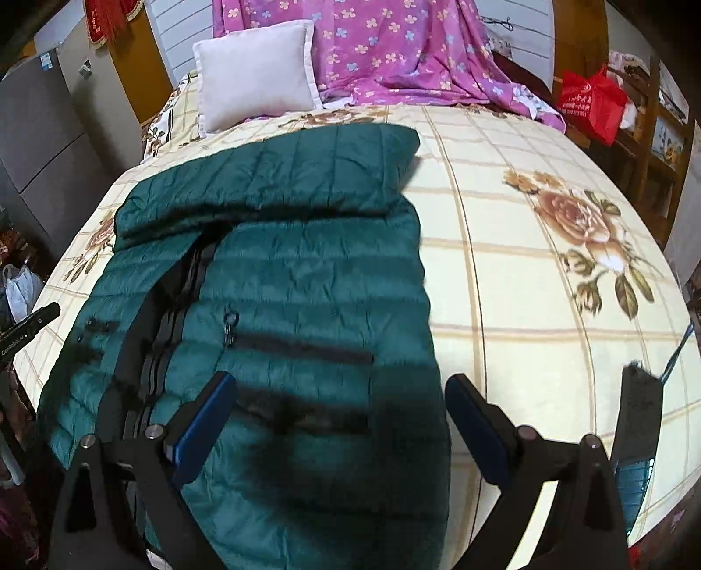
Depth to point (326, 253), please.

About 22.8 cm

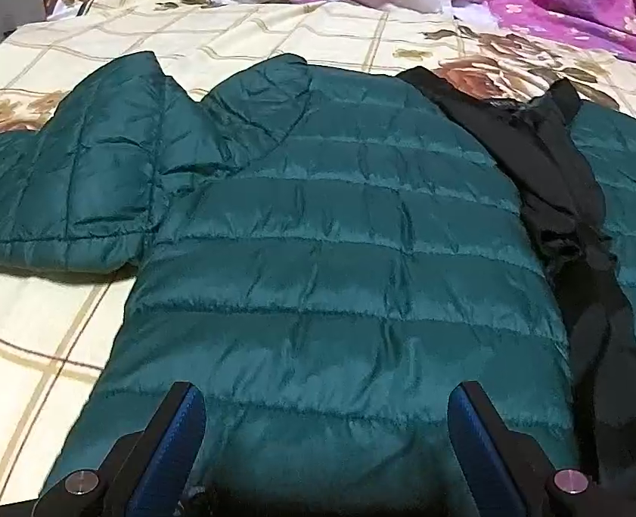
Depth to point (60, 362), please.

About 21.3 cm

